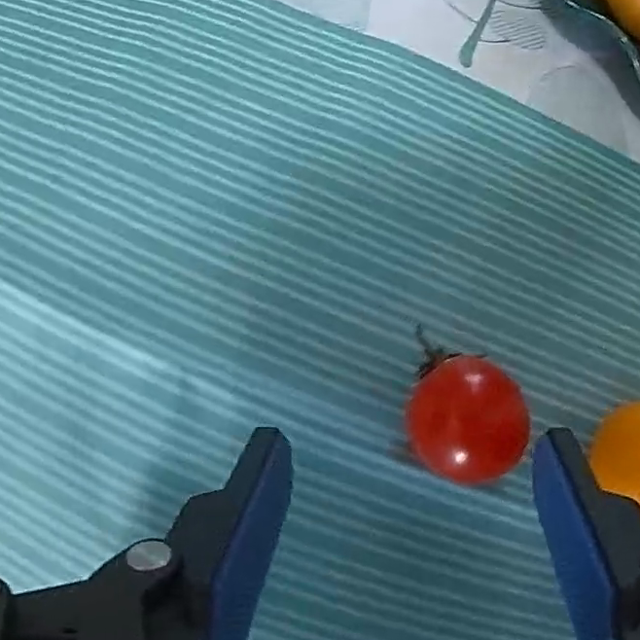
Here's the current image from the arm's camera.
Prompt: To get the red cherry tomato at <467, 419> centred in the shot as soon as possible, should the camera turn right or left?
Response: right

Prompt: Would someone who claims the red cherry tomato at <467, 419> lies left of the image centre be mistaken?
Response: yes

